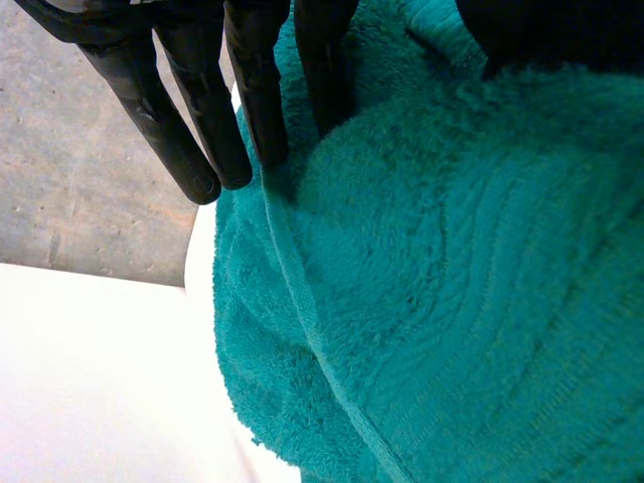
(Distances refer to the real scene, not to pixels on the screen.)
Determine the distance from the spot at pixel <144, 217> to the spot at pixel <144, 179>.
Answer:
1.7 inches
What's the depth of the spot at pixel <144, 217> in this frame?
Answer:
17.6 inches
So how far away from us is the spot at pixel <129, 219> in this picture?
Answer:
17.4 inches
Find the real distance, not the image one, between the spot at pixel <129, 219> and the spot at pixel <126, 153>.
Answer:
2.9 inches
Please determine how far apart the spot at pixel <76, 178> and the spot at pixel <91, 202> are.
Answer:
1.1 inches
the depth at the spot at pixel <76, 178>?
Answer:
16.1 inches
